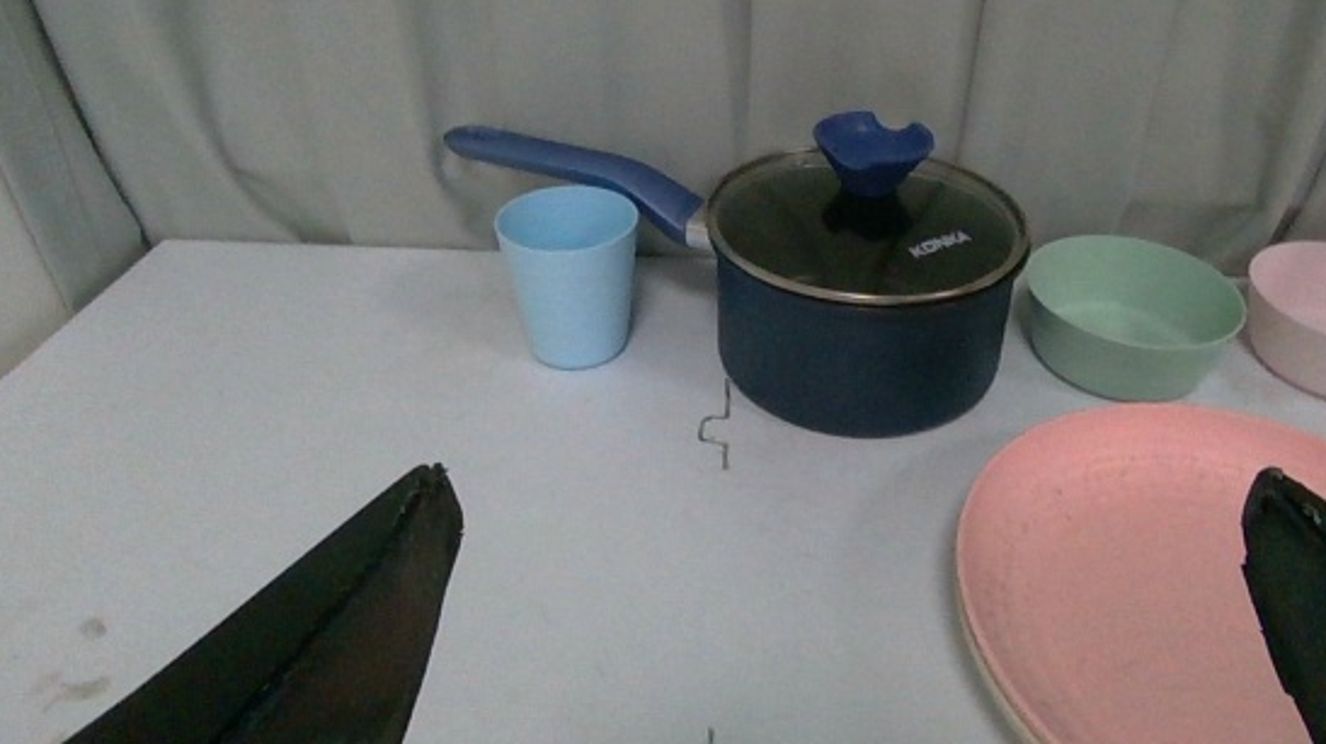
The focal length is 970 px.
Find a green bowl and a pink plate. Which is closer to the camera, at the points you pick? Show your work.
Green bowl: pixel (1133, 318), depth ≈ 58.9 cm
Pink plate: pixel (1111, 619), depth ≈ 38.8 cm
Compare the depths: 38.8 < 58.9
Closer: pink plate
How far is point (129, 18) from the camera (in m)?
0.540
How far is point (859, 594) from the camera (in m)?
0.410
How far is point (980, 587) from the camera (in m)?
0.387
